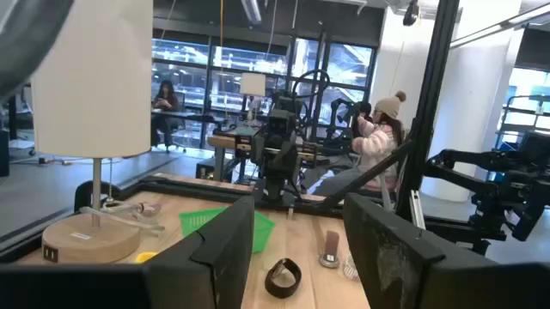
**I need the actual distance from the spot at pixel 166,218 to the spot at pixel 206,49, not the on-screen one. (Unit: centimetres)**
410.0 centimetres

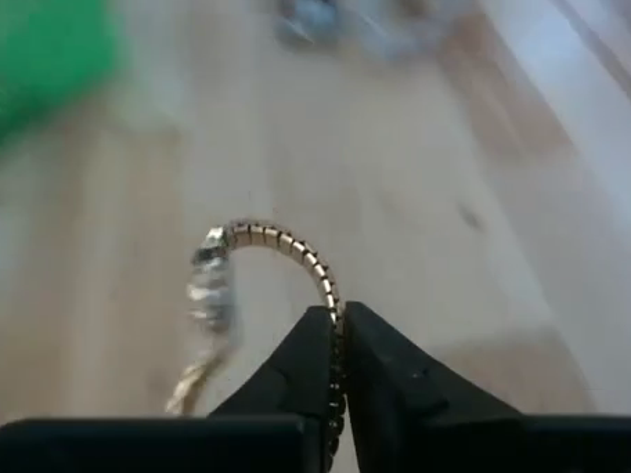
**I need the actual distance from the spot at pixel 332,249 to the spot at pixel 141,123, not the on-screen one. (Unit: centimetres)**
13.1 centimetres

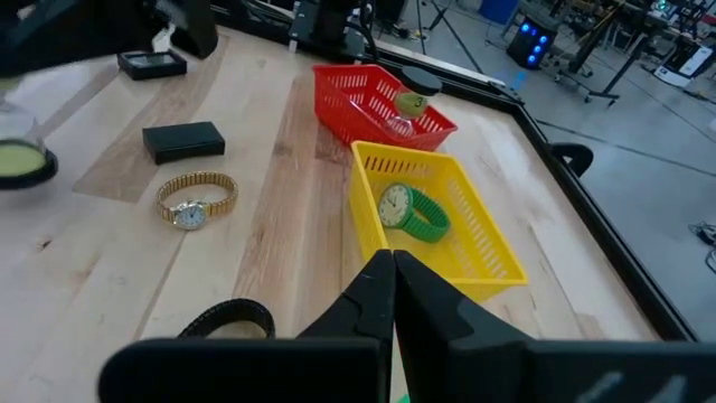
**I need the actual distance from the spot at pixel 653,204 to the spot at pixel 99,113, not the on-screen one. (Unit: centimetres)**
330.0 centimetres

